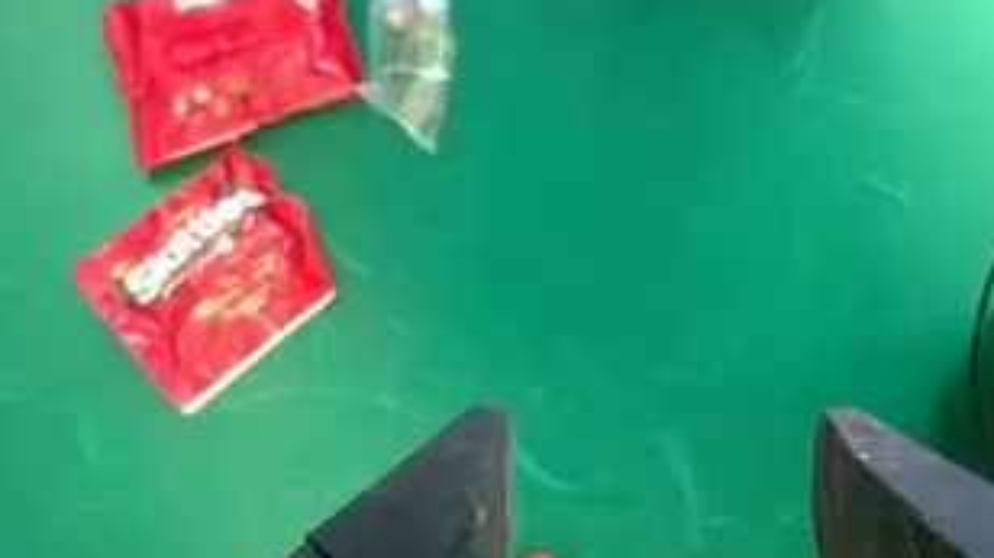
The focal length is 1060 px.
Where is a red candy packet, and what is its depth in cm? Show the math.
Location: (211, 279)
Endpoints: (127, 344), (300, 204)
Size in pixels = √((300 - 127)² + (344 - 204)²) = 223 px
Real size ≈ 7.8 cm
Depth = focal length · real size / size in pixels = 1060 · 7.8 / 223 = 37.1 cm
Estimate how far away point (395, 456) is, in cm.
36.0
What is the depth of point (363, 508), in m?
0.081
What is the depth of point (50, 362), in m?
0.369
